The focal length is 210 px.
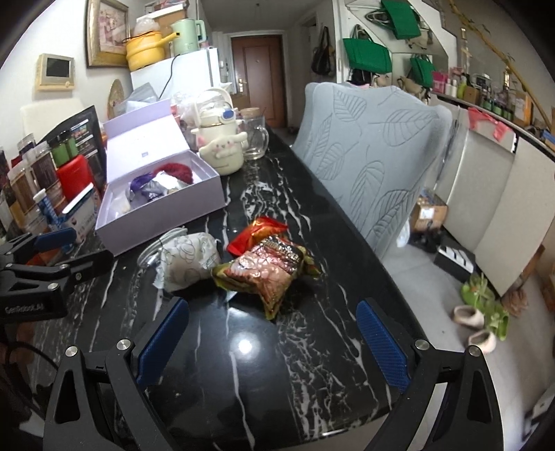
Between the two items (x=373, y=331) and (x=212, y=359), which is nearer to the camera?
(x=373, y=331)

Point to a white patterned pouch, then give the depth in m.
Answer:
(189,260), 0.200 m

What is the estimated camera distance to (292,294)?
217 mm

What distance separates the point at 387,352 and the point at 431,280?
4.341ft

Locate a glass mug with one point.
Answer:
[256,137]

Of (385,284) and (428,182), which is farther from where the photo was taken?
(428,182)

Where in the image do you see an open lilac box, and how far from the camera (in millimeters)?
(166, 222), 306 millimeters

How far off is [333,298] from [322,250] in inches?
2.78

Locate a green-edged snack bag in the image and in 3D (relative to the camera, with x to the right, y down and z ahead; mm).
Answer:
(271, 273), at (-2, 33, 188)

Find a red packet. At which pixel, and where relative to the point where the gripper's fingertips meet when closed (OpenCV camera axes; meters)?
[258, 230], offset (-0.018, -0.044, 0.115)

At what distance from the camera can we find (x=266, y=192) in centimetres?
38.1

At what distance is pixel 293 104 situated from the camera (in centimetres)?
323.2

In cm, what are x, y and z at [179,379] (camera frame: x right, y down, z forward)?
(-8.4, 12.9, 14.8)

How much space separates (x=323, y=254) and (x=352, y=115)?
381 millimetres

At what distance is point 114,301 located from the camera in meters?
0.213

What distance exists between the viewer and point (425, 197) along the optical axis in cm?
124.5

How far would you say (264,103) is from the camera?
3431mm

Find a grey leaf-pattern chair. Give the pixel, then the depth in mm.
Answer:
(375,156), 362 mm

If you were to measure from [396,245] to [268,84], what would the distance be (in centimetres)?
356.3

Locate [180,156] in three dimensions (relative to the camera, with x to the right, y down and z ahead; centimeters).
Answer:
(-22.4, -19.4, 45.5)

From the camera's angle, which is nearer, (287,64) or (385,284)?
(385,284)

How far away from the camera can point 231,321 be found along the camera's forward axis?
0.644 ft

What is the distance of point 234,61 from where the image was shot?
280.2 cm
